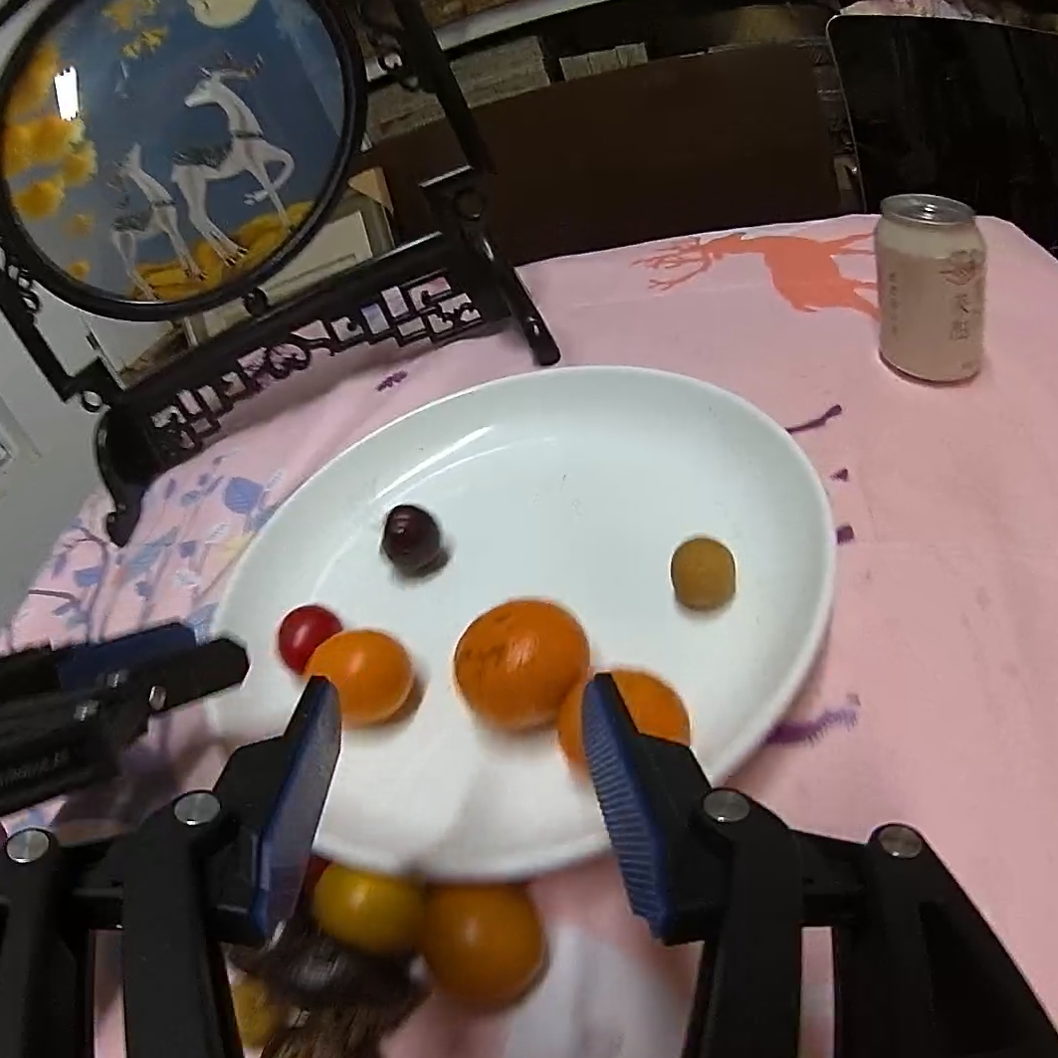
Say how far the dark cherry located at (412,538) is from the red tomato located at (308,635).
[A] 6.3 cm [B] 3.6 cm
A
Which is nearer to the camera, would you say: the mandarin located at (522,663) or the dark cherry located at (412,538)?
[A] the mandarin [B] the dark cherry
A
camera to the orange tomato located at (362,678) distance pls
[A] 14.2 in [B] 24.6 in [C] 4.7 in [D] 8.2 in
D
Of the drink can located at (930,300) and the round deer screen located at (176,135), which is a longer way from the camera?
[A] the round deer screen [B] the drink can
A
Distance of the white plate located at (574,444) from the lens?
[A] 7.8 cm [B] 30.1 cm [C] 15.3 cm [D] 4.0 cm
B
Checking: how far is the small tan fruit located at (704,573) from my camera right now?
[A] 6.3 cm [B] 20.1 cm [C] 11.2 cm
B
